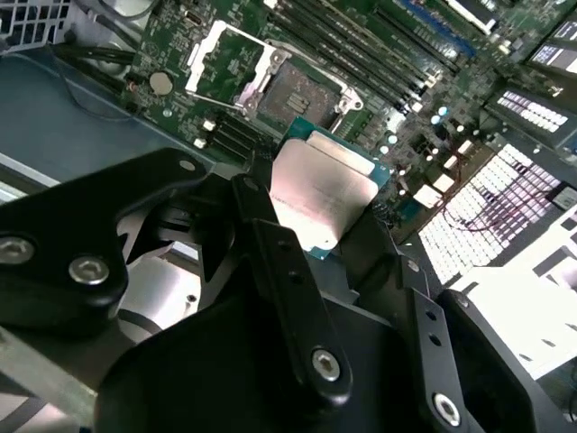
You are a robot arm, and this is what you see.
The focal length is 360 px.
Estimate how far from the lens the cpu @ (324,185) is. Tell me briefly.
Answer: Roughly 140mm from the viewpoint.
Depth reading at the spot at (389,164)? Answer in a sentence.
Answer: That's 354mm.
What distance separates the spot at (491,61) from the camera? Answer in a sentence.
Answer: It's about 275mm away.
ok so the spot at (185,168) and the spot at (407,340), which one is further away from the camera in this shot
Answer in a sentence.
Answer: The more distant is the spot at (185,168).
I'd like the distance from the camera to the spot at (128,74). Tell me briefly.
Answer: 315mm.
